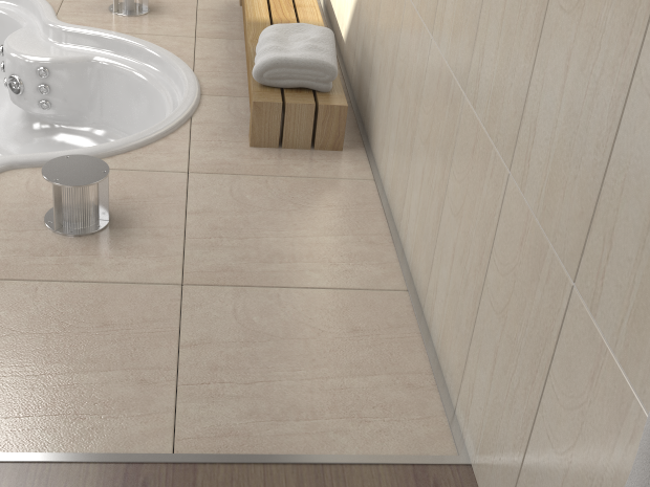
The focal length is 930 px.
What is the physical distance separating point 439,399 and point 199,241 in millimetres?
688

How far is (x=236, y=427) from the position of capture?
1.64m

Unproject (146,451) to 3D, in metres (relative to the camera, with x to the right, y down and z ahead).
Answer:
(-0.30, 0.35, 1.57)

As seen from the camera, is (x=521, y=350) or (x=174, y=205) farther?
(x=174, y=205)

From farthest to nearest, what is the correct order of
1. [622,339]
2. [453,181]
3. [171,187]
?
[171,187], [453,181], [622,339]

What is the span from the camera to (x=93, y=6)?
3390mm

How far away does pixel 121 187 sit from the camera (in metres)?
2.29

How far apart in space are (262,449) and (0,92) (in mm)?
2434

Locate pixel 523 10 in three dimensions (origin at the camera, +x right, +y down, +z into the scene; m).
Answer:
(0.30, -0.36, 1.42)

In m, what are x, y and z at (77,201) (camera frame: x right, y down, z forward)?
(-0.56, -0.09, 2.07)

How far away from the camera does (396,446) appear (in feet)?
5.39

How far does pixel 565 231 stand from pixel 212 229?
1.10m

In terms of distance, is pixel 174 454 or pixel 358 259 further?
pixel 358 259

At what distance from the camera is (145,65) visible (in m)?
3.08

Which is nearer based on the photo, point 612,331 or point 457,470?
point 612,331

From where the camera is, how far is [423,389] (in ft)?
5.83

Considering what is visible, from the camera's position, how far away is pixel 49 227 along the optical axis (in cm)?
210

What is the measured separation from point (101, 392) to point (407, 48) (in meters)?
1.08

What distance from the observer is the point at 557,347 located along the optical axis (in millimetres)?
1261

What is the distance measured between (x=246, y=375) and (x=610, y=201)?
0.86 metres

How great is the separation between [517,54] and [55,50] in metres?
2.11

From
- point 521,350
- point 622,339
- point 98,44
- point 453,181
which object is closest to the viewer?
point 622,339

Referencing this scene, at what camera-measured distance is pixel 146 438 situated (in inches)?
62.7
